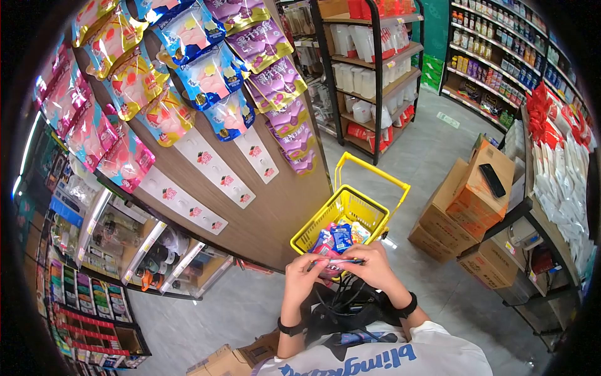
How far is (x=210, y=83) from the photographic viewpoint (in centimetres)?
25.5

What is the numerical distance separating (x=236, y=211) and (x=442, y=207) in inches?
35.66

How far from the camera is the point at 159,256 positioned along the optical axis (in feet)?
2.858

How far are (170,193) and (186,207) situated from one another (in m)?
0.067

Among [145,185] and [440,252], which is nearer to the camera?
[145,185]

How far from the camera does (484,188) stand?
521 millimetres

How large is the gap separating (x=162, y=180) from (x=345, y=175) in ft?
4.380

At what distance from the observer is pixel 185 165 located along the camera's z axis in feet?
1.225

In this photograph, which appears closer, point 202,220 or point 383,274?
point 383,274

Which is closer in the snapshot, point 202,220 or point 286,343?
point 286,343

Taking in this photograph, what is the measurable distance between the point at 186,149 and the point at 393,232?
142.0 cm

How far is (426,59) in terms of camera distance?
1606 millimetres

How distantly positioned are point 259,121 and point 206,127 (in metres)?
0.145

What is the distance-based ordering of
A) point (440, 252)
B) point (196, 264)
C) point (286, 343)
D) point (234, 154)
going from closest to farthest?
point (286, 343) → point (234, 154) → point (440, 252) → point (196, 264)

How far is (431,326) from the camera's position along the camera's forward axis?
0.893 feet

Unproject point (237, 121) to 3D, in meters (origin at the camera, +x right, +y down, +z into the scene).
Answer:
(-0.156, -0.165, 0.376)

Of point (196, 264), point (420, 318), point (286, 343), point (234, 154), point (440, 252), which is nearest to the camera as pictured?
point (420, 318)

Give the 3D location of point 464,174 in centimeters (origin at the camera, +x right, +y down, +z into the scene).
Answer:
(85.6, -12.4, 79.2)

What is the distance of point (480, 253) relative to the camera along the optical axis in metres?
0.697

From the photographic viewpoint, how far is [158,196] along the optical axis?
0.354 meters

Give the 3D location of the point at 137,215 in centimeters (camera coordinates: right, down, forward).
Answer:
(-94.0, 10.2, 73.9)

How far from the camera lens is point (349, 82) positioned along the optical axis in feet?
3.571

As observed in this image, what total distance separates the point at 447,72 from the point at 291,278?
285.7cm
